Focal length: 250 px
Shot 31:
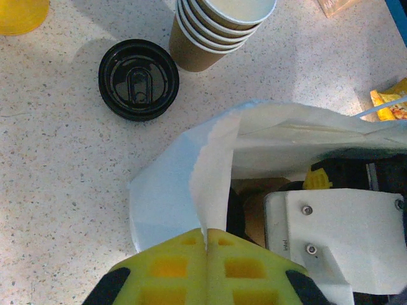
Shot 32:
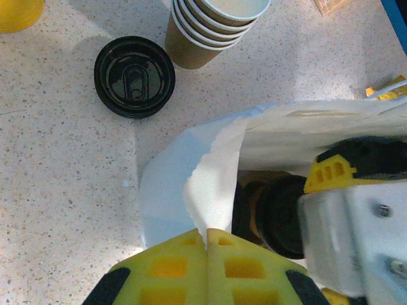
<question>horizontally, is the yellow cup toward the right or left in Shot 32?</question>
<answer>left</answer>
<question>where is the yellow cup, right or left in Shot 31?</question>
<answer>left</answer>
